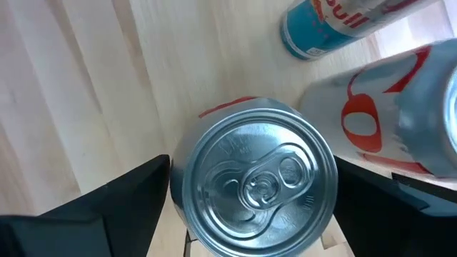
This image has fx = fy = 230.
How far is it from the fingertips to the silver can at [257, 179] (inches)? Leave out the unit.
1.1

